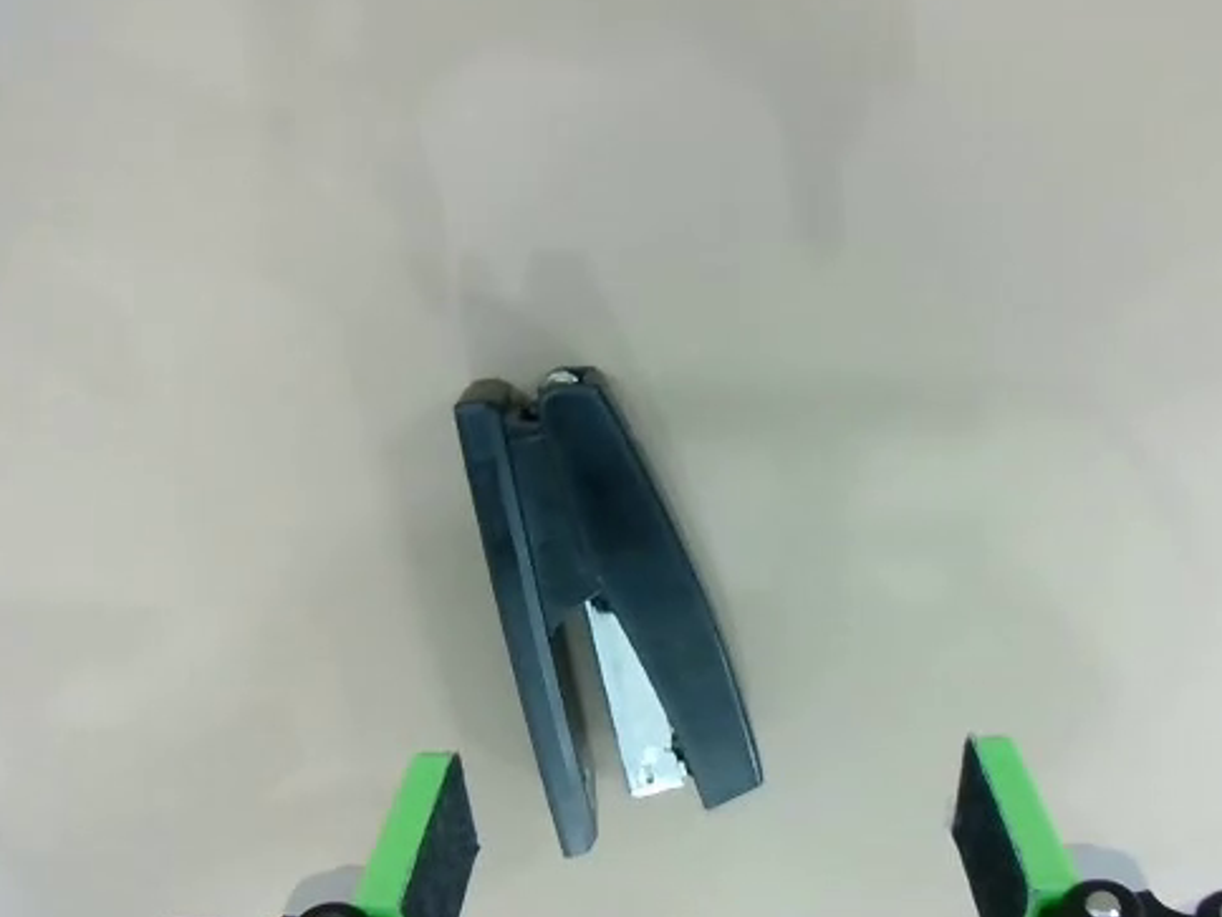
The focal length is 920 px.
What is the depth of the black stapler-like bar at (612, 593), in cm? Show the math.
Physical span ≈ 4.4 cm
Edges: (502, 625), (692, 571)
Span in pixels = √((692 - 502)² + (625 - 571)²) = 198 px
Depth = focal length × physical span / span in pixels = 920 × 4.4 / 198 = 20.4 cm
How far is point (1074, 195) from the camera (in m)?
0.209
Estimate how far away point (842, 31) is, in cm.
19.5
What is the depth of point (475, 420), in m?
0.184
